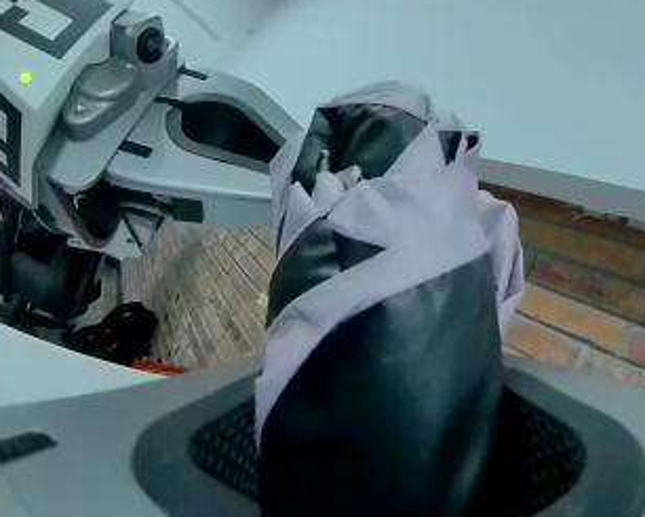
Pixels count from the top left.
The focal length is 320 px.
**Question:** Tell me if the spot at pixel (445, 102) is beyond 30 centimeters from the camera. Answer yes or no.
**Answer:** Yes.

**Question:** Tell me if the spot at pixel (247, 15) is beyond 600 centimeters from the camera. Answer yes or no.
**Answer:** No.

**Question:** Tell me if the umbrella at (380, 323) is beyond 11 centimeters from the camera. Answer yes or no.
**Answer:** No.

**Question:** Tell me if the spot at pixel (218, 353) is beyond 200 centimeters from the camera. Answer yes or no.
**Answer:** No.

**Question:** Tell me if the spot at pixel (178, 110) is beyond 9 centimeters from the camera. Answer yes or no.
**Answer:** Yes.

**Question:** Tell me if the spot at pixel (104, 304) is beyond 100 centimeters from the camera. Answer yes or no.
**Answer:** Yes.

